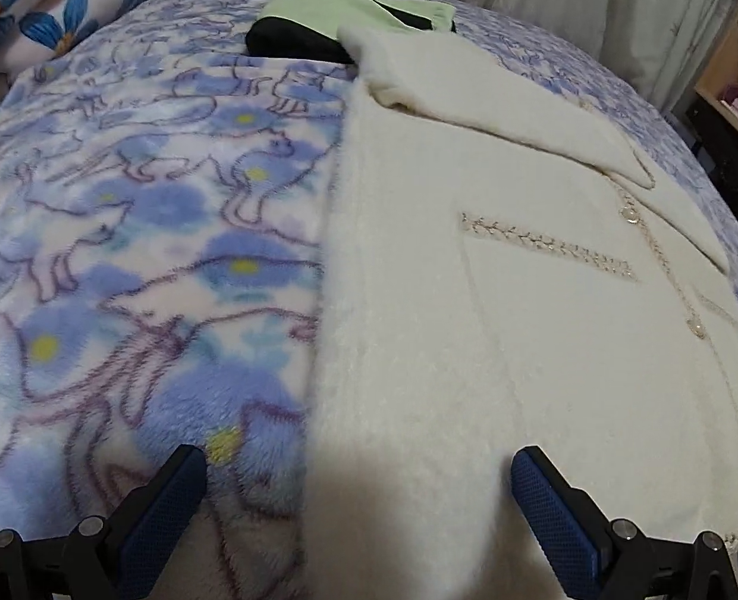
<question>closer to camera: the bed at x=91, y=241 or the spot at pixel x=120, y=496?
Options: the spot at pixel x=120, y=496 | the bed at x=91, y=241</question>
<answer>the spot at pixel x=120, y=496</answer>
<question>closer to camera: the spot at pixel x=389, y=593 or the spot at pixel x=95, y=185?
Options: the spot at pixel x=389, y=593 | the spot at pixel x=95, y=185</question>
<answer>the spot at pixel x=389, y=593</answer>
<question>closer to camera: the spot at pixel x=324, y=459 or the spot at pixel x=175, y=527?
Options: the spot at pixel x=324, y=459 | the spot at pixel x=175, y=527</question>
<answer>the spot at pixel x=175, y=527</answer>
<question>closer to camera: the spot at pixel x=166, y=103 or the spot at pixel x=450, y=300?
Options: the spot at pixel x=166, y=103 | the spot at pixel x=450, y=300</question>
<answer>the spot at pixel x=450, y=300</answer>
